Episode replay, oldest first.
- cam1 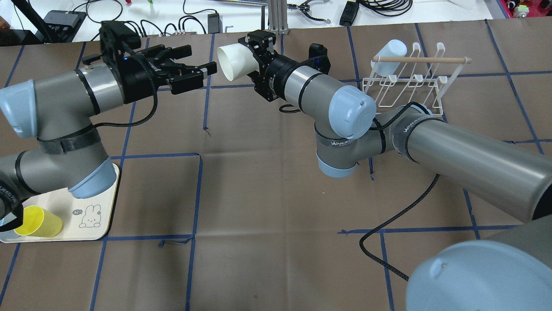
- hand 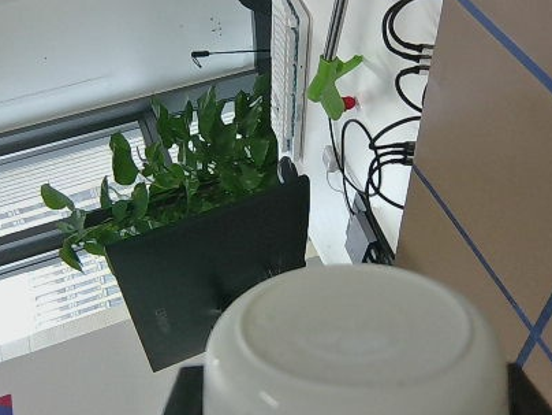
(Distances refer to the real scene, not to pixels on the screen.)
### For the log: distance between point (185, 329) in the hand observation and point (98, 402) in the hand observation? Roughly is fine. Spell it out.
five feet

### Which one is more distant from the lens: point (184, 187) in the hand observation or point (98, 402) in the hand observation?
point (184, 187) in the hand observation

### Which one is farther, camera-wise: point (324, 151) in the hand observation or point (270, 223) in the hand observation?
point (324, 151) in the hand observation

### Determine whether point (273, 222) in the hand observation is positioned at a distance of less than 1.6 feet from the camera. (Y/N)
N

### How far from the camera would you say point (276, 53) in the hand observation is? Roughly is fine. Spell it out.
four feet

